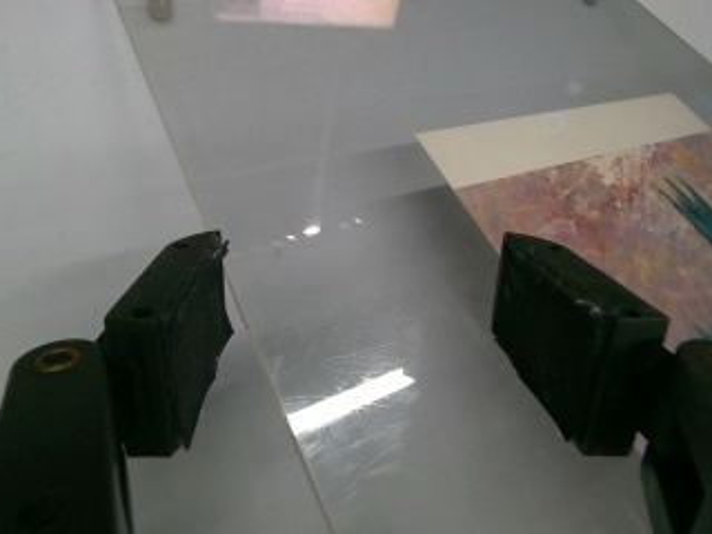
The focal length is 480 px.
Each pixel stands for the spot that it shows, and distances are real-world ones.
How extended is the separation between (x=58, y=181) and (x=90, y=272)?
2.8 centimetres

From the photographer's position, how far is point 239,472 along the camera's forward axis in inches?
4.47

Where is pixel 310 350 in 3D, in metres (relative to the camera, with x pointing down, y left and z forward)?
(0.023, 0.013, 0.132)

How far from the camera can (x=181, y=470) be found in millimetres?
109

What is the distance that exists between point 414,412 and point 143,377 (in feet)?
0.28

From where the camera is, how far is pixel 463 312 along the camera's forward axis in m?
0.15

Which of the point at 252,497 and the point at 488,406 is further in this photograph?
the point at 488,406

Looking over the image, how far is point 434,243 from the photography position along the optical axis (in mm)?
162

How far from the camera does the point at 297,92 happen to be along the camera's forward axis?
16.6cm

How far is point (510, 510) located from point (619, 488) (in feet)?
0.11

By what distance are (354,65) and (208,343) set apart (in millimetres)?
134

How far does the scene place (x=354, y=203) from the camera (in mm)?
157

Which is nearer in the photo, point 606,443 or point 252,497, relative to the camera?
point 606,443

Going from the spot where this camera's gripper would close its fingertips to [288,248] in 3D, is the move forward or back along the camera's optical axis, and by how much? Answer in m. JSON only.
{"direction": "forward", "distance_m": 0.030}

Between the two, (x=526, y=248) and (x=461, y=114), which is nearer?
(x=526, y=248)

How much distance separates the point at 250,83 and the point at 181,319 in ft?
0.37

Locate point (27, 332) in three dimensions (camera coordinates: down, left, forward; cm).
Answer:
(1.5, 7.7, 10.8)

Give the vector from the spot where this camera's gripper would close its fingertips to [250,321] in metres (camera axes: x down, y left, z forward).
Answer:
(0.013, 0.032, 0.017)

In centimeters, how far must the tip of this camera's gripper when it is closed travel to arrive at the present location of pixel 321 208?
4.7

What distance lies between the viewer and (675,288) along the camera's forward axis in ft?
0.45

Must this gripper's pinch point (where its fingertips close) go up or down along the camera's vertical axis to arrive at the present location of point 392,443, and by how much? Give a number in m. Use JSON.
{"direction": "down", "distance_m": 0.045}

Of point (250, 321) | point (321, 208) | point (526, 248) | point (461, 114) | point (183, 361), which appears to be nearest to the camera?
point (183, 361)

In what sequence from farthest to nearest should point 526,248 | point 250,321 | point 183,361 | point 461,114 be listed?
point 461,114, point 250,321, point 526,248, point 183,361

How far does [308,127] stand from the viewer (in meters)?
0.16

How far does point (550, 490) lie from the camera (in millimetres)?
141

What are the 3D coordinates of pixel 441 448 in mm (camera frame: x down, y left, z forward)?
(50, -23, 134)

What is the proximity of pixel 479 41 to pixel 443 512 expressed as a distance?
0.19 m
